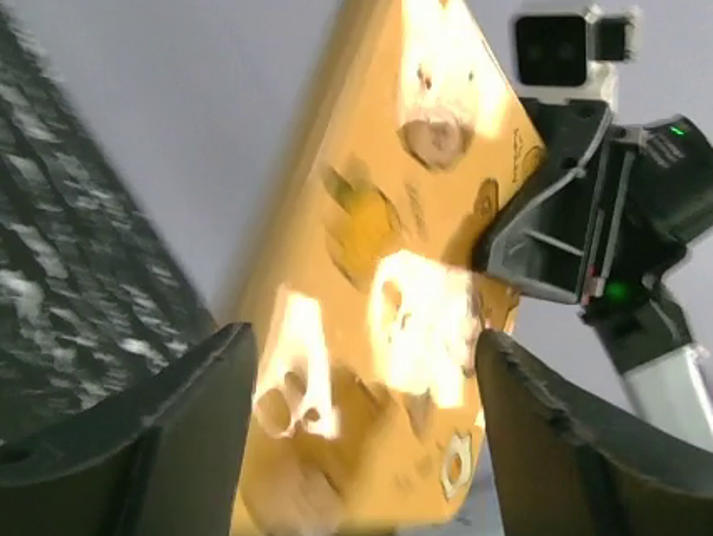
[INFO] estimated depth of the surface at (377, 22) (centimeters): 18.0
[INFO] the lid at (389, 268) z distance from camera (centimeters): 21.0
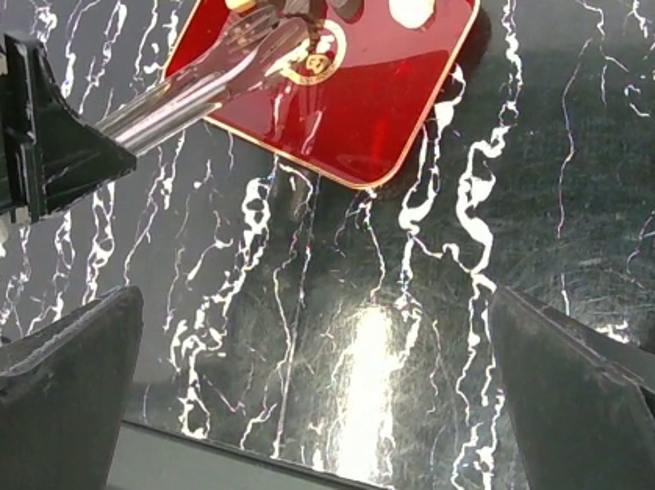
[INFO] estimated depth of the glossy red tray at (361, 108) (centimeters): 45.0
[INFO] the surface at (246, 69) z distance from camera (centimeters): 42.0
